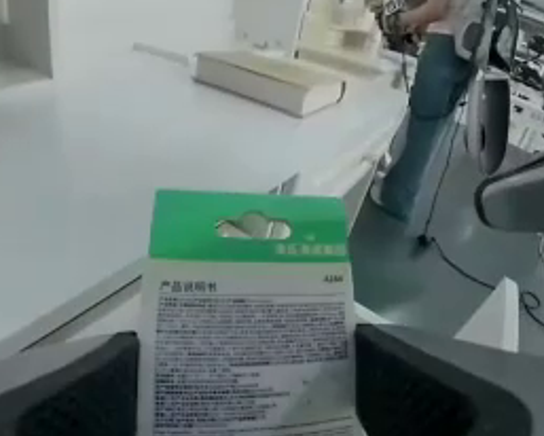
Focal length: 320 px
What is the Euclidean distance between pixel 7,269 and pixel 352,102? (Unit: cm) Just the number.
57.9
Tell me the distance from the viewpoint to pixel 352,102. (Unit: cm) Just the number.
57.4
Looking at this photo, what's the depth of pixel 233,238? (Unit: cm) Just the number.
9.6
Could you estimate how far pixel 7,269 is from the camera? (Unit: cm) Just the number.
15.2
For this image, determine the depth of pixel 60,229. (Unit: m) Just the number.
0.187
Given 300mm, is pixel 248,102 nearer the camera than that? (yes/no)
no
